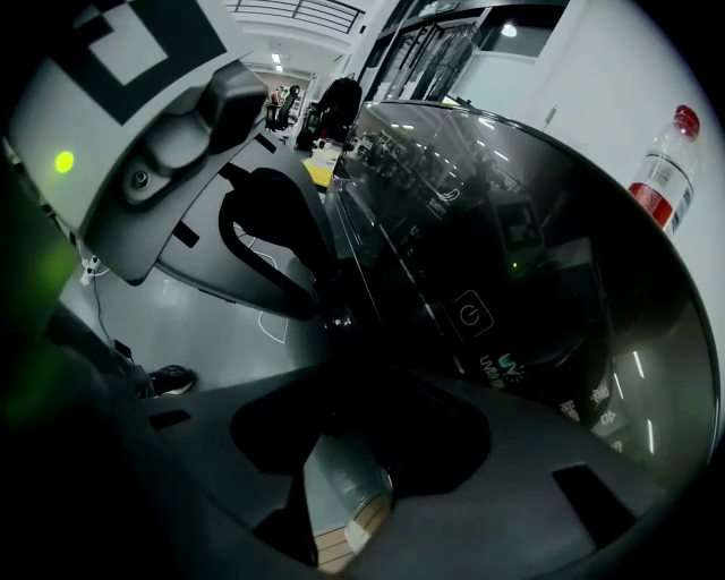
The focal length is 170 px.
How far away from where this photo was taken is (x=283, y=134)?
2.820 meters

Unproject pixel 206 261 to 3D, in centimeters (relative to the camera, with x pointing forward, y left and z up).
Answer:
(5.2, 6.0, 1.0)

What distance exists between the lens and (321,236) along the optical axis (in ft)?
0.395

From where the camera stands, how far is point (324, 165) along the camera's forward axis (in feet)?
2.541

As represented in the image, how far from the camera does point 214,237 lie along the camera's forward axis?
54mm

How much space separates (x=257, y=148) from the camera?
0.069 meters

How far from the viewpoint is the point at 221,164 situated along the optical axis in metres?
0.053

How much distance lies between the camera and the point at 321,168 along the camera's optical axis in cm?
74.8

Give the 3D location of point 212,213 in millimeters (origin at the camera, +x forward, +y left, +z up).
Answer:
(53, 61, 29)

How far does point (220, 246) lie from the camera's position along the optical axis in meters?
0.056

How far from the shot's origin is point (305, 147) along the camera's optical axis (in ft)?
9.040
